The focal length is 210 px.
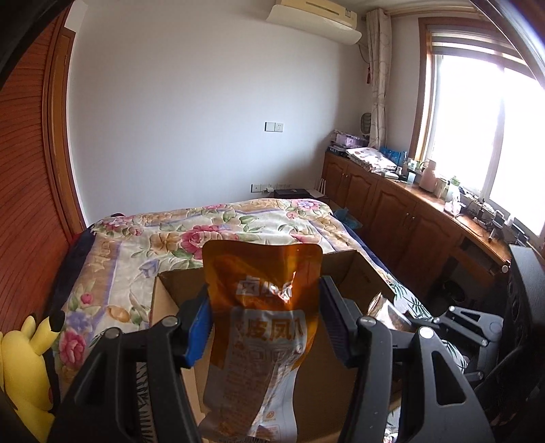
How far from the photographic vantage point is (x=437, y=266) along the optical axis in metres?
0.99

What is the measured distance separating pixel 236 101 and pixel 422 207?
161.8cm

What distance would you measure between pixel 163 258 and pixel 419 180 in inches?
69.97

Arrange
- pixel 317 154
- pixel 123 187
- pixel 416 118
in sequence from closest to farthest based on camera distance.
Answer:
pixel 416 118
pixel 123 187
pixel 317 154

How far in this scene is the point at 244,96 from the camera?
1510mm

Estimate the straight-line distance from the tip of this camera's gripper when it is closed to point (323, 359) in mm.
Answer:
220

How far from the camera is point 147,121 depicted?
1.34m

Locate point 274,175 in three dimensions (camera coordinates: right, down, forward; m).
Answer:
(0.031, -0.498, 2.007)

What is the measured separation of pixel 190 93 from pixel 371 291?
1.77 meters

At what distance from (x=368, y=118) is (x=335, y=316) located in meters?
2.31

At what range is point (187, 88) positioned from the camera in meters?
1.31

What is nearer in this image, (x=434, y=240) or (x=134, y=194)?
(x=434, y=240)

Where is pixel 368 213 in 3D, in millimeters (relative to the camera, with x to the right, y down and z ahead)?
(807, -103, 1593)

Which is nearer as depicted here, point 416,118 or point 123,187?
point 416,118

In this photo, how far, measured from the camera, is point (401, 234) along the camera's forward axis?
1.28 m

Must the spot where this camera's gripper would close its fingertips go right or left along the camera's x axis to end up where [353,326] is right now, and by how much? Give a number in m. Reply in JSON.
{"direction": "right", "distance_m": 0.033}

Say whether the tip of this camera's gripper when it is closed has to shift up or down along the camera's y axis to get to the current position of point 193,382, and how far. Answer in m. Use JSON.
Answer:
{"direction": "down", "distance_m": 0.178}

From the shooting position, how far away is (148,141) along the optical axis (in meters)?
1.43

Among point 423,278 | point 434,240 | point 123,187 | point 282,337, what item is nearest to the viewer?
point 282,337

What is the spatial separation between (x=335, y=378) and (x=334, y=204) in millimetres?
1885

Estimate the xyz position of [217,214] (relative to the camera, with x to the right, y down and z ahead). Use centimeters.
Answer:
(-29.0, -6.5, 111.6)

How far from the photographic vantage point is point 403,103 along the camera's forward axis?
1347 millimetres

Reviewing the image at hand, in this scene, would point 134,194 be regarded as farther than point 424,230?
Yes

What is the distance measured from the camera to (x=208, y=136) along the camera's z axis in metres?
1.61

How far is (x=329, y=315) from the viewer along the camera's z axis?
0.294 feet

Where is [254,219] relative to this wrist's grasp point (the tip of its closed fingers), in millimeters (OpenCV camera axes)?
(-86, -69, 982)

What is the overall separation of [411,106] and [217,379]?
6.749 ft
